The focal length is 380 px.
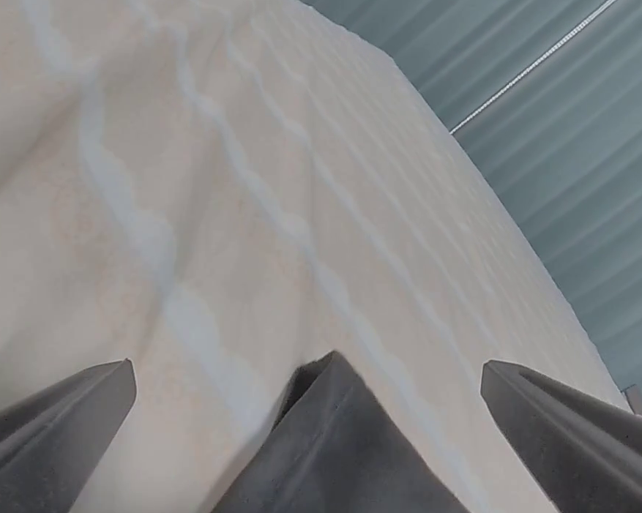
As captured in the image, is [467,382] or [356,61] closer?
[467,382]

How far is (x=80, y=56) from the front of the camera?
12.6 cm

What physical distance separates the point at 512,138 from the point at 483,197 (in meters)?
0.60

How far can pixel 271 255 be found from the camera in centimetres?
15.9

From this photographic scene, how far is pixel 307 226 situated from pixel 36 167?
0.12 metres

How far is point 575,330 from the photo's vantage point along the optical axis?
80.8cm

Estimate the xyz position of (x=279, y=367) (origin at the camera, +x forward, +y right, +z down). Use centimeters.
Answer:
(13.1, -1.4, 3.9)

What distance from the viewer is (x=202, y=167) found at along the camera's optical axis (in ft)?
0.50

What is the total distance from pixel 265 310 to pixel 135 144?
79 millimetres

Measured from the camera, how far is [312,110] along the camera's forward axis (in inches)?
11.42

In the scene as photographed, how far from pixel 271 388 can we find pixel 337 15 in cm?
149.3

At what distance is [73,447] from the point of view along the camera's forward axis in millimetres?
67

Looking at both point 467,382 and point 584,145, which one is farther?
point 584,145

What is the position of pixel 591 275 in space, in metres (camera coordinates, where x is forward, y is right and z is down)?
(1.242, 0.986, 0.102)

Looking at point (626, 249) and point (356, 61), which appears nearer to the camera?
point (356, 61)

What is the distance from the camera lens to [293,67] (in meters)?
0.32

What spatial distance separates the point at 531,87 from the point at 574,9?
0.31 metres

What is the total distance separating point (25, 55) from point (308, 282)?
148mm

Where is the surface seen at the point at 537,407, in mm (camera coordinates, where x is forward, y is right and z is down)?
(75, 46, 34)

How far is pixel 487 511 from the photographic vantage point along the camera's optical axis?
177mm

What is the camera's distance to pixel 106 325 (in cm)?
9.3

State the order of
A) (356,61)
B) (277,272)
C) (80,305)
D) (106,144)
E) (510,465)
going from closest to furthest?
1. (80,305)
2. (106,144)
3. (277,272)
4. (510,465)
5. (356,61)

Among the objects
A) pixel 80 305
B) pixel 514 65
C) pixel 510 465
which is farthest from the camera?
pixel 514 65
